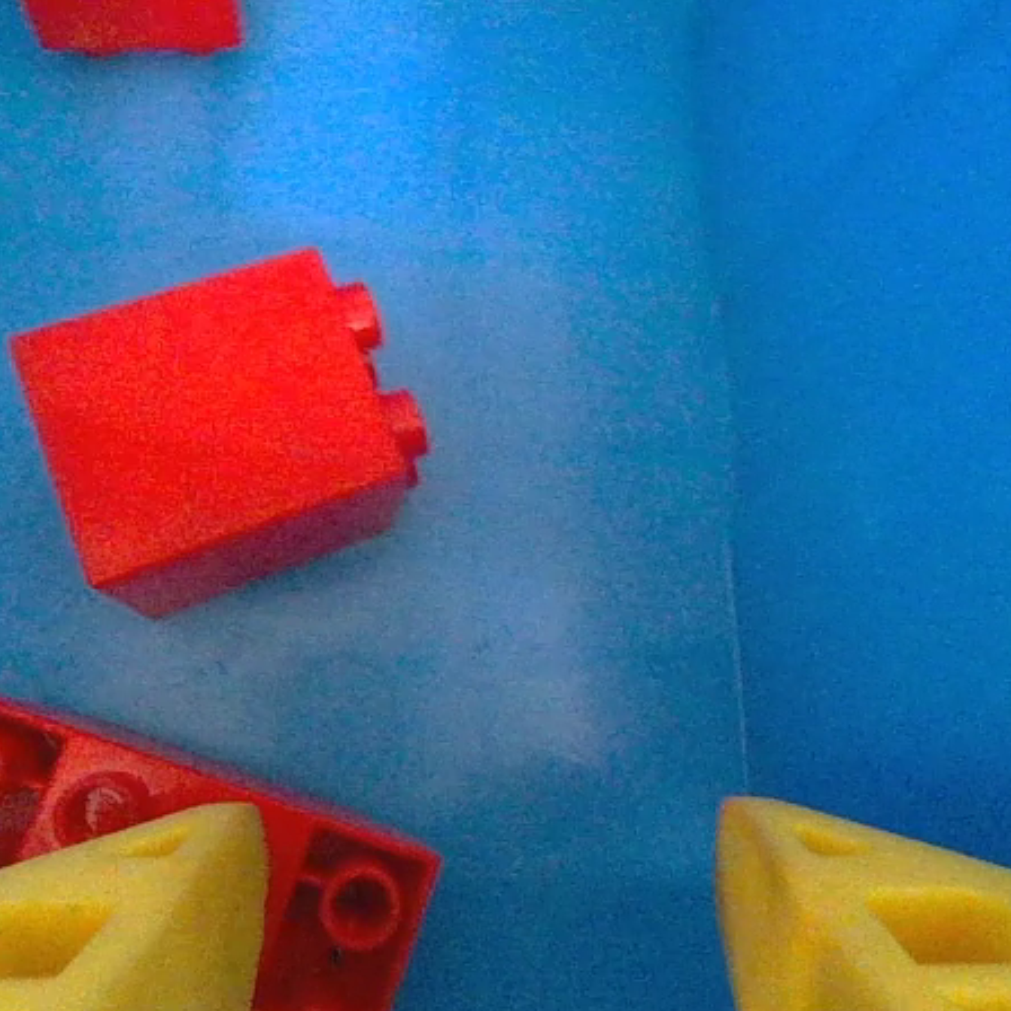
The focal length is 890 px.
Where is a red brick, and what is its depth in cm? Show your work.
Location: (215, 427)
Endpoints: (55, 487), (375, 378)
Size in pixels = sqrt((375 - 55)^2 + (487 - 378)^2) = 338 px
Real size ≈ 3.9 cm
Depth = focal length * real size / size in pixels = 890 * 3.9 / 338 = 10.3 cm
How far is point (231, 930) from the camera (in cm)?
8.3
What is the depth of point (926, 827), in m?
0.098
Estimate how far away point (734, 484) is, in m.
0.144
